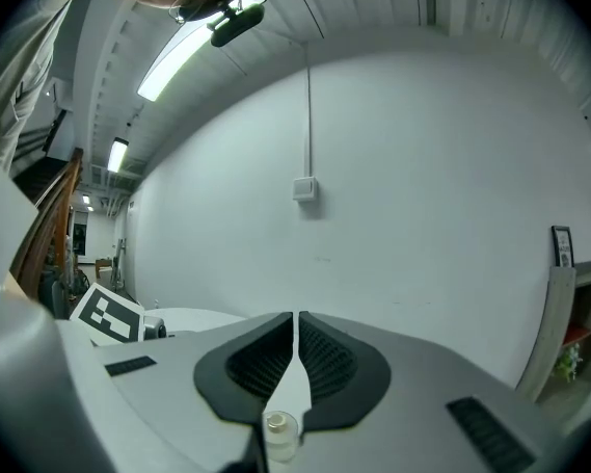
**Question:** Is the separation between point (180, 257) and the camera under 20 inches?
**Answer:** nope

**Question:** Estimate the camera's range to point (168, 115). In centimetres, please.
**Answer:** In this image, the depth of point (168, 115) is roughly 121.5 centimetres.

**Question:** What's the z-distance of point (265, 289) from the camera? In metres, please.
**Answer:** Point (265, 289) is at a depth of 0.652 metres.

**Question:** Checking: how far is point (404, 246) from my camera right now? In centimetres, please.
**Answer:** In this image, the depth of point (404, 246) is roughly 43.6 centimetres.

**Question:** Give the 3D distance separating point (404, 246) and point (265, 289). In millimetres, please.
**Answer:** Point (404, 246) and point (265, 289) sit about 555 millimetres from each other.

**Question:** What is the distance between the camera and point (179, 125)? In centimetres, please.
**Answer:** The range from the camera to point (179, 125) is 139.5 centimetres.

